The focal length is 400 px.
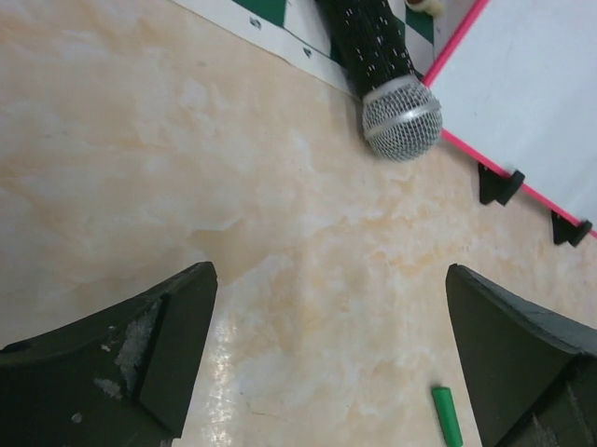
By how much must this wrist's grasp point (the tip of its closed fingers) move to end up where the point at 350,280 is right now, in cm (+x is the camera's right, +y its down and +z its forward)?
(2.1, 1.6, 9.5)

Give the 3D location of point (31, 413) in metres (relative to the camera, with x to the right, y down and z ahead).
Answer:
(-0.039, 0.028, 0.061)

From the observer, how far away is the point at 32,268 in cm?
15.6

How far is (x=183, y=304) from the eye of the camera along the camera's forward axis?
0.117 metres

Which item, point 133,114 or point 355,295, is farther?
point 355,295

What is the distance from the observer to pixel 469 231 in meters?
0.330

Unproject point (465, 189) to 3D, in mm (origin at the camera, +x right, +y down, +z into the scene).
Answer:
(144, -29, 336)

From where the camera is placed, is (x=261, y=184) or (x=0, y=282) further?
(x=261, y=184)

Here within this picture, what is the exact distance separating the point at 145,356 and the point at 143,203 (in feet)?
0.334

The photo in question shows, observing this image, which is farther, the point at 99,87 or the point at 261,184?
the point at 261,184

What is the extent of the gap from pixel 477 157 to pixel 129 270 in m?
0.268

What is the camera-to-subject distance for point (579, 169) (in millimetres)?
359

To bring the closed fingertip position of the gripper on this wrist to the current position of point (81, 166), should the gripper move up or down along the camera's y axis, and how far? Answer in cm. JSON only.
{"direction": "up", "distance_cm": 4.3}

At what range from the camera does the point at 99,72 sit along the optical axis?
18.1cm

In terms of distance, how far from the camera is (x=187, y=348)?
0.121 meters

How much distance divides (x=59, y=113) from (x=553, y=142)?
1.168ft

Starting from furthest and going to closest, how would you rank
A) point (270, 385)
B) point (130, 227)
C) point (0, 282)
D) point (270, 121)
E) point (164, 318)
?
point (270, 121) > point (270, 385) > point (130, 227) > point (0, 282) > point (164, 318)

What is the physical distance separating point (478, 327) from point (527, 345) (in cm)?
2.6

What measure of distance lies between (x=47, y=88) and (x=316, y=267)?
0.151m

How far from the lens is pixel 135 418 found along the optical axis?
91 millimetres

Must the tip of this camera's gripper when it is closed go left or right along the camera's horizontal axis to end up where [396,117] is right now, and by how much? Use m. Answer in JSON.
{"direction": "right", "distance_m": 0.047}

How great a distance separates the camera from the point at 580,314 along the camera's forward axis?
0.436 meters

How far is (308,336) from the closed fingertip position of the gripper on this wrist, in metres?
0.083

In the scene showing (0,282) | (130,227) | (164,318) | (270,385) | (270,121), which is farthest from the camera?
(270,121)

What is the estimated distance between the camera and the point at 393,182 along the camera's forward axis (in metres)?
0.282

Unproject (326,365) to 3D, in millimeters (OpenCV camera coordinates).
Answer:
(16, 79, 223)

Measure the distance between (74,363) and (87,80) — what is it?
147 mm
